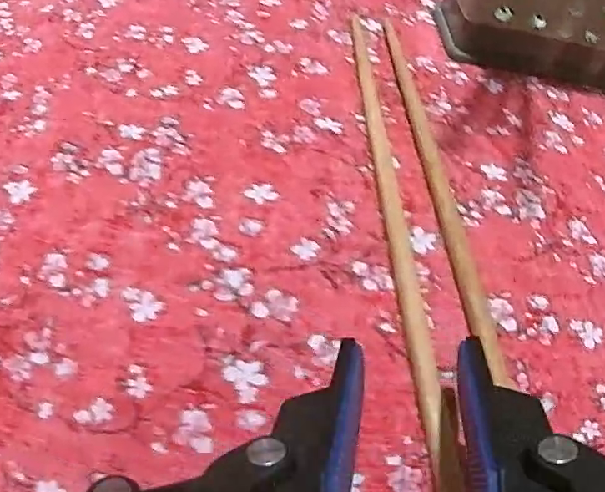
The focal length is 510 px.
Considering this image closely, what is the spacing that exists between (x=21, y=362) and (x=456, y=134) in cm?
18.5

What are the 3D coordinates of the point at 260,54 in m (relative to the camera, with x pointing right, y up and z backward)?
(-0.022, 0.086, -0.224)

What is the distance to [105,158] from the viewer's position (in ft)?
0.593

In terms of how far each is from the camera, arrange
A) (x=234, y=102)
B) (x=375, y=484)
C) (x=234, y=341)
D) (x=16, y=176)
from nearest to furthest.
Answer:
(x=375, y=484) → (x=234, y=341) → (x=16, y=176) → (x=234, y=102)

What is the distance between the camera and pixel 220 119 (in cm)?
19.8

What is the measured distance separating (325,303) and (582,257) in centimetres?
10.1

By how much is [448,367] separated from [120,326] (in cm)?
9.9

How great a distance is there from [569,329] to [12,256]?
0.627 ft

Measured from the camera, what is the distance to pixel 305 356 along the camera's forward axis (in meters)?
0.146

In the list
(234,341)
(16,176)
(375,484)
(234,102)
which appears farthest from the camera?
(234,102)

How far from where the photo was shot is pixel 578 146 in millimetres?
211

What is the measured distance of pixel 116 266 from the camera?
0.156 m

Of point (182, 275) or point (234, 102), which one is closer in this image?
point (182, 275)

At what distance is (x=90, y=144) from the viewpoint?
0.184 metres

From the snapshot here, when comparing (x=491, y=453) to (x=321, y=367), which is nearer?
(x=491, y=453)

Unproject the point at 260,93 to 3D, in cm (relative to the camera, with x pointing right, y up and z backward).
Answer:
(-1.9, 6.3, -20.8)

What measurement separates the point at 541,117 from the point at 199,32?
0.560 feet

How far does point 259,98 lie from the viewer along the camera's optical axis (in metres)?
0.207

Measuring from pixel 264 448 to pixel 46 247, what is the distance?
114 millimetres

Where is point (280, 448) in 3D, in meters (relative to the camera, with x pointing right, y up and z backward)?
(-0.005, -0.034, -0.081)

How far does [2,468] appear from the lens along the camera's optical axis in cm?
11.7

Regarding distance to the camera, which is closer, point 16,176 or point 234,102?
point 16,176

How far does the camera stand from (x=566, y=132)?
0.710 feet
